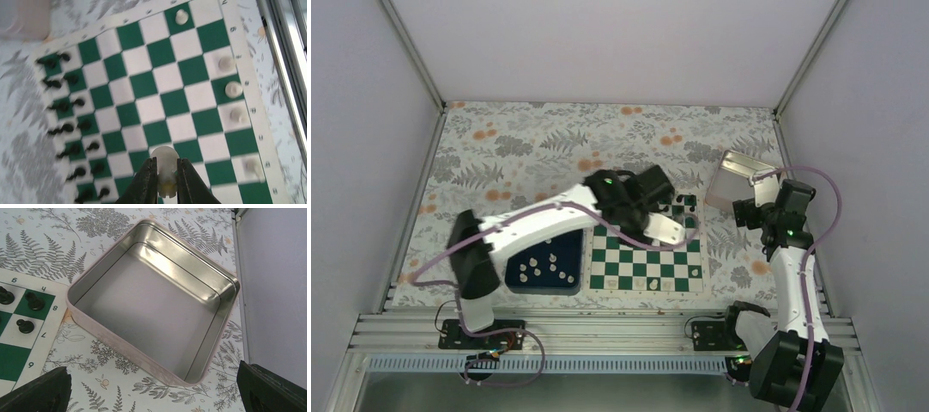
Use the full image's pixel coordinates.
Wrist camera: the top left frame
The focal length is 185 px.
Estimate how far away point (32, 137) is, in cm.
32.8
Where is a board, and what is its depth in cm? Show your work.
Pixel: (144, 84)
Endpoints: (55, 144), (259, 91)
Size in the image = √((259 − 55)² + (144 − 91)²) = 211 px
Physical size ≈ 33.4 cm
Depth = focal length × physical size ÷ size in the image = 185 × 33.4 ÷ 211 = 29.3 cm
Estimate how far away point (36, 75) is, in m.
0.315
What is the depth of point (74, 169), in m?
0.313
